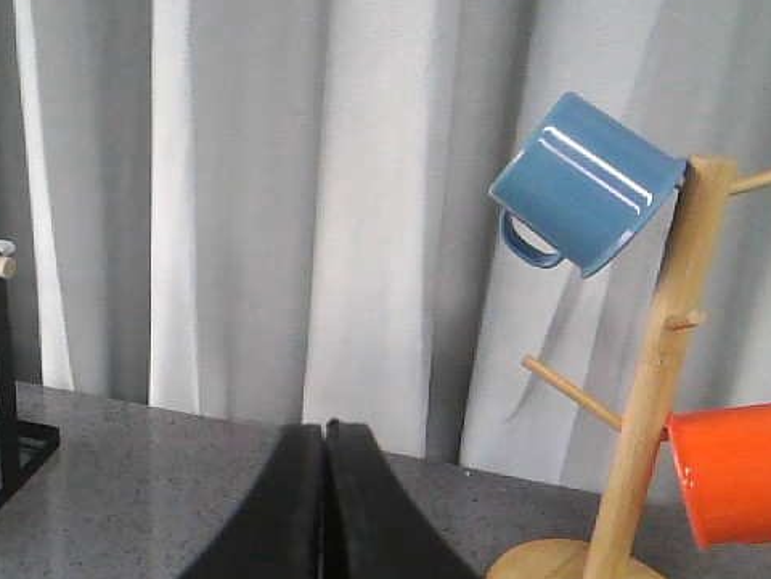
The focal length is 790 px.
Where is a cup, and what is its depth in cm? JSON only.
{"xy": [585, 184], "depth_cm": 37.2}
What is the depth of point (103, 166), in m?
0.65
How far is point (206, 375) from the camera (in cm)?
66.6
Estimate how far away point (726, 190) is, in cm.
37.7
